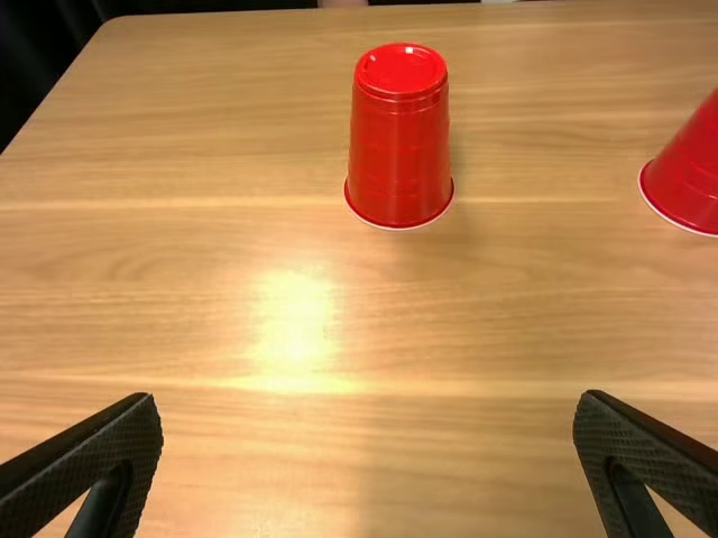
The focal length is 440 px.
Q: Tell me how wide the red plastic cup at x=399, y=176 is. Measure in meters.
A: 0.070 metres
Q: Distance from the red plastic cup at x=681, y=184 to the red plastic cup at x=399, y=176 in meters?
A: 0.217 metres
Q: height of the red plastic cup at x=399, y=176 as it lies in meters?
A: 0.113 metres
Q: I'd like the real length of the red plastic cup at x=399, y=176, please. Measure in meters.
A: 0.135 metres
